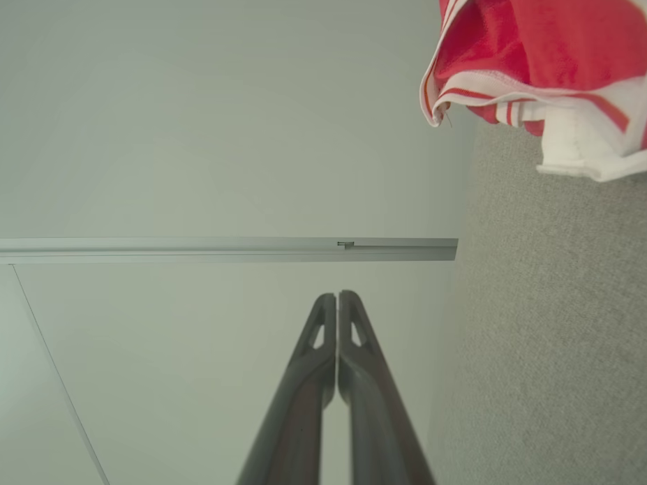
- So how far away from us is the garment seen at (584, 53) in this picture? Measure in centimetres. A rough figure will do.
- approx. 13 cm
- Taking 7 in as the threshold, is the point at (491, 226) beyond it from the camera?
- yes
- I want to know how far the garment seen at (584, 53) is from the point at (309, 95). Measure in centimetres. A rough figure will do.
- approx. 56 cm
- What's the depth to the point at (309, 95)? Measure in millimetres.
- approx. 640 mm
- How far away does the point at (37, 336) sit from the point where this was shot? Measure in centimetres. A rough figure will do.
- approx. 90 cm
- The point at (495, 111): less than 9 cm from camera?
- no
